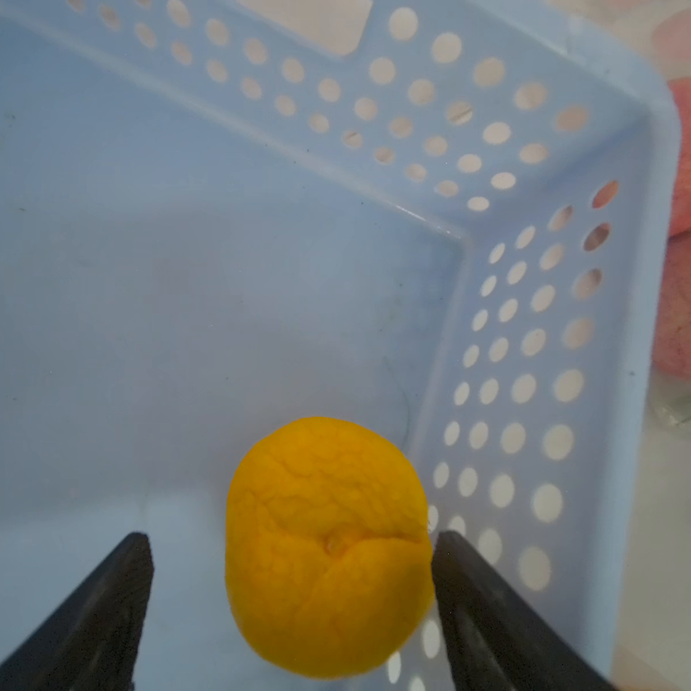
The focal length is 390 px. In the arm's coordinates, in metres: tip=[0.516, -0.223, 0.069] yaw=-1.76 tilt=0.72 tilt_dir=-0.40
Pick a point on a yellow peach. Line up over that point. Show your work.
Yellow peach: at (326, 551)
Going straight down, the gripper lands at: (293, 554)
Gap right in the image ≈ 0.008 m
Gap up in the image ≈ 0.000 m
Image right, in the arm's axes = (cos(yaw), sin(yaw)) = (cos(-1.76), sin(-1.76)) = (-0.188, -0.982)
Image up, in the arm's axes = (-sin(yaw), cos(yaw)) = (0.982, -0.188)
Move = gap right · image right + gap up · image up = 0.008 · (-0.188, -0.982) + 0.000 · (0.982, -0.188) = (-0.002, -0.008) m
New position = tip + move = (0.516, -0.223) + (-0.002, -0.008) = (0.514, -0.231) m
Length of the move = √((-0.002)² + (-0.008)²) = 0.008 m
Lined up before moving (within 0.02 m)? 0.008 < 0.02, so yes
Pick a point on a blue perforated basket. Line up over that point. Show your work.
Blue perforated basket: at (655, 240)
Going straight down, the gripper lands at: (293, 554)
Gap right in the image ≈ 0.094 m
Gap up in the image ≈ 0.074 m
Image right, in the arm's axes = (cos(yaw), sin(yaw)) = (cos(-1.76), sin(-1.76)) = (-0.188, -0.982)
Image up, in the arm's axes = (-sin(yaw), cos(yaw)) = (0.982, -0.188)
Move = gap right · image right + gap up · image up = 0.094 · (-0.188, -0.982) + 0.074 · (0.982, -0.188) = (0.055, -0.106) m
New position = tip + move = (0.516, -0.223) + (0.055, -0.106) = (0.571, -0.329) m
Length of the move = √(0.055² + (-0.106)²) = 0.119 m
Lined up before moving (within 0.02 m)? 0.119 ≥ 0.02, so no
